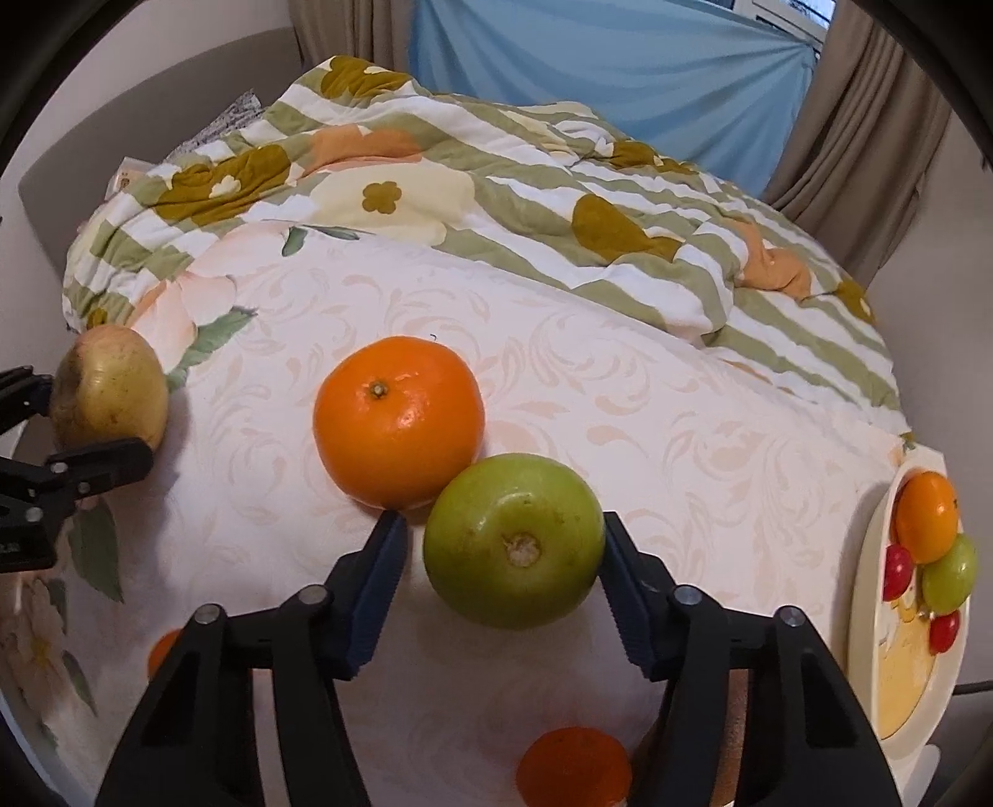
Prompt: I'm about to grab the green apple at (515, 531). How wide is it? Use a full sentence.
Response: The green apple at (515, 531) is approximately 4.8 centimetres in width.

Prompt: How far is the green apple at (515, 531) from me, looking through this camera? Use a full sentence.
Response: Relative to the camera, the green apple at (515, 531) sits at a depth of 9.2 centimetres.

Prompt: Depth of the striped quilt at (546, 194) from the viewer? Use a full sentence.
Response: The striped quilt at (546, 194) has a depth from the camera of 52.0 centimetres.

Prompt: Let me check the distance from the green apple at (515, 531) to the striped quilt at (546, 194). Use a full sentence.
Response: Between the green apple at (515, 531) and the striped quilt at (546, 194), the distance is 58.3 centimetres.

